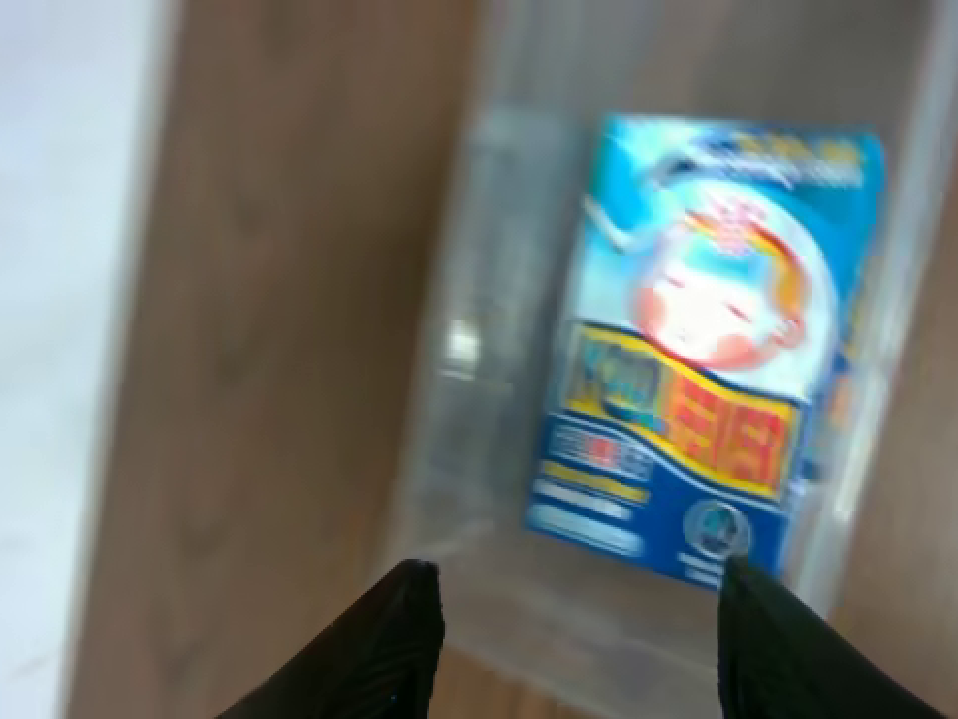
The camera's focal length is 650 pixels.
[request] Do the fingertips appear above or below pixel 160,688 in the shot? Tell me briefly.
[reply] In the shot, the fingertips are above pixel 160,688.
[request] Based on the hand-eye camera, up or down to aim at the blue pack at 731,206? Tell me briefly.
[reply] In the picture, up.
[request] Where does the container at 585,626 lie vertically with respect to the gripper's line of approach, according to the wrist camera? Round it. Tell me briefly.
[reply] Just 17 cm down.
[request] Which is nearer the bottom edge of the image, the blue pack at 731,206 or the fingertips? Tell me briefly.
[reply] The fingertips are closer to the bottom edge than the blue pack at 731,206.
